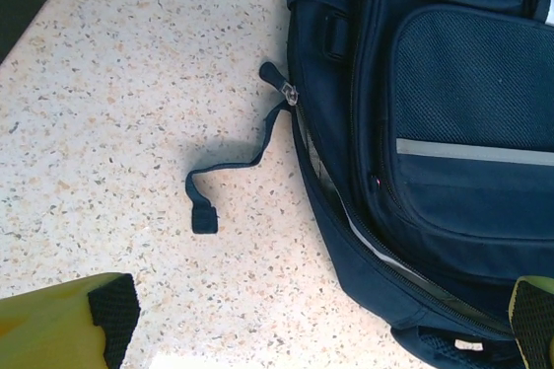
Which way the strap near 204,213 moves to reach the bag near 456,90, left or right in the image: right.
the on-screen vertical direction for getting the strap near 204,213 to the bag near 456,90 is up
